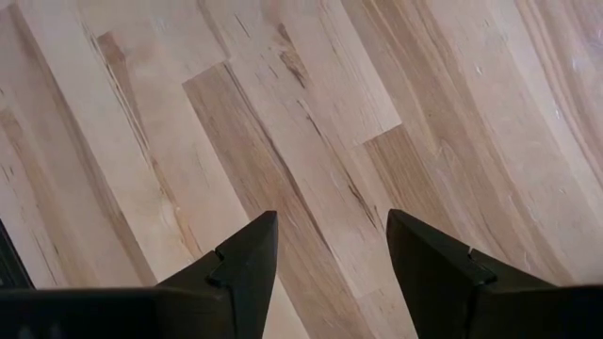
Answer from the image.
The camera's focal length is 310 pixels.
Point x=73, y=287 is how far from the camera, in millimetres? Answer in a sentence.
The camera sees point x=73, y=287 at a depth of 245 millimetres.
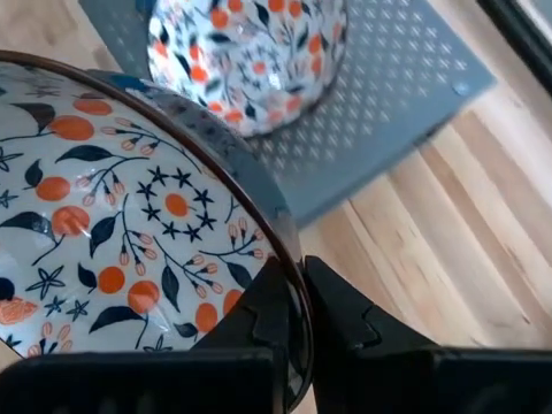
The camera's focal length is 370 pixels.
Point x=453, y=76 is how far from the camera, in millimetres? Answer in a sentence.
The camera sees point x=453, y=76 at a depth of 274 millimetres.
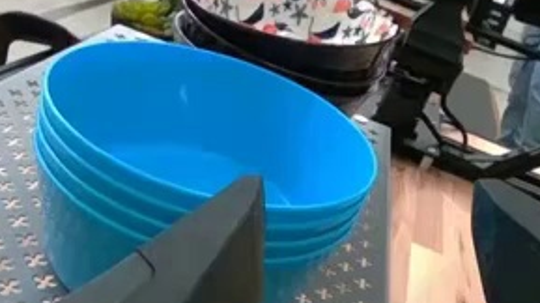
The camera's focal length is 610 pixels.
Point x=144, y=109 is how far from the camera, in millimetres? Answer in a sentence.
The camera sees point x=144, y=109 at a depth of 260 millimetres.
